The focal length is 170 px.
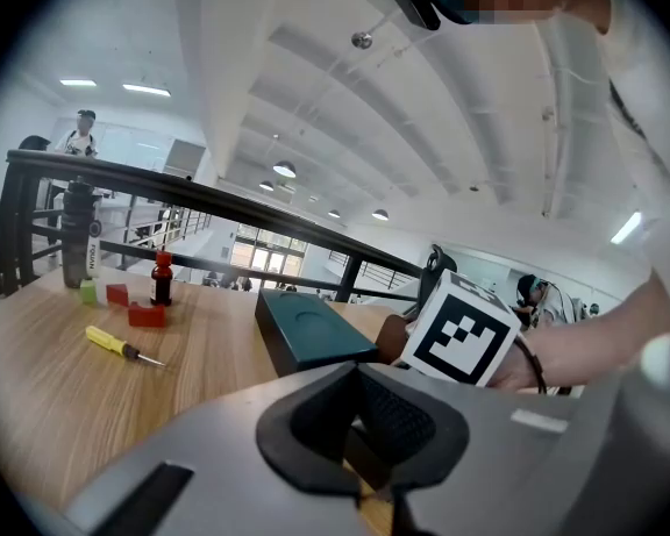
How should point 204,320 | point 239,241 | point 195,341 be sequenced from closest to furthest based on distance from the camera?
point 195,341
point 204,320
point 239,241

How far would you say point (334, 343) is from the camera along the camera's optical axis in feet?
0.84

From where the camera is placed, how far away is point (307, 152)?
4783mm

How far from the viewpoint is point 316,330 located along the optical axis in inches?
11.05

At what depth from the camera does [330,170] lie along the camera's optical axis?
5.14 meters

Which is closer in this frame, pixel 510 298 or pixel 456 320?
pixel 456 320

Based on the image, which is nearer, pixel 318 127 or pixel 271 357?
pixel 271 357

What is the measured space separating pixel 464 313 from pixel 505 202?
5.59 meters

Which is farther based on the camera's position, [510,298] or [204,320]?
[510,298]

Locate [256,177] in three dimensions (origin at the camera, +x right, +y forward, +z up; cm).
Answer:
(-292.1, 587.5, 335.0)

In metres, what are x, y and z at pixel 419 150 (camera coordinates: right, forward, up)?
(1.818, 3.234, 2.641)

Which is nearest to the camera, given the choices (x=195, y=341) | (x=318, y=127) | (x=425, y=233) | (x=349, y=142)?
(x=195, y=341)

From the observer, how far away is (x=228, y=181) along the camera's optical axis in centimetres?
555.5

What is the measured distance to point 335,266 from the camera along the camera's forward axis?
713.1 centimetres

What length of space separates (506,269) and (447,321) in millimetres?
6105

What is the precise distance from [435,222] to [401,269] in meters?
4.84

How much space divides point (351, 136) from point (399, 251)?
3796 mm

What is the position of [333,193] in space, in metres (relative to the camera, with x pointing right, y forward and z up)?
(-0.092, 6.590, 2.915)

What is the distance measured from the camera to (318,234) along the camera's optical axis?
693mm

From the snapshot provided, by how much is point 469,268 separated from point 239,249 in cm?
843.0

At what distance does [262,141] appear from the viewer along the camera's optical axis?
4.38 m

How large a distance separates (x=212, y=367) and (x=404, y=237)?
20.128 ft

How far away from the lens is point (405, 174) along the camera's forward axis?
4.56 m
